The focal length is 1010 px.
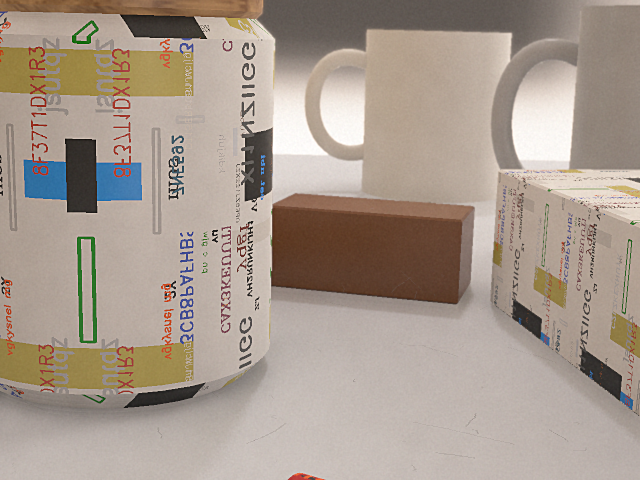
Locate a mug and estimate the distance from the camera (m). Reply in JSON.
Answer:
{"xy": [420, 113], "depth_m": 0.576}

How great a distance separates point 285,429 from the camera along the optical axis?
248mm

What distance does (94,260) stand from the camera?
244 millimetres

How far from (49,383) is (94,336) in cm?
1.7

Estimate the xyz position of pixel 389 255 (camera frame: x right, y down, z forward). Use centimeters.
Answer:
(2.5, 0.6, 36.9)

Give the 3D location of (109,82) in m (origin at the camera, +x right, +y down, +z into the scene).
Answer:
(-0.049, -0.037, 0.236)

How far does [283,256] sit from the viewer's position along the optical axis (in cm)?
38.1

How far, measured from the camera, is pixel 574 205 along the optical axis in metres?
0.298

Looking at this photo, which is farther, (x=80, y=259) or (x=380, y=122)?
(x=380, y=122)

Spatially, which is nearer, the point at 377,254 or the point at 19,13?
the point at 19,13

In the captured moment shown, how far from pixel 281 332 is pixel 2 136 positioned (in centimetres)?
12.0

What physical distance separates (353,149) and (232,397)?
0.363m

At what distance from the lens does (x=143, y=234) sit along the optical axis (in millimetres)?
246

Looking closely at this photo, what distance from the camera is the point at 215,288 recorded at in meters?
0.259

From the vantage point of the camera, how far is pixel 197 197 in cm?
25.1

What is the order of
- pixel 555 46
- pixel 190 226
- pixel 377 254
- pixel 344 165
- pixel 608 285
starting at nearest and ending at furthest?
pixel 190 226, pixel 608 285, pixel 377 254, pixel 555 46, pixel 344 165

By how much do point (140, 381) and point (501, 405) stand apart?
0.095 m

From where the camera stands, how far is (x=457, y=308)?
1.186 feet
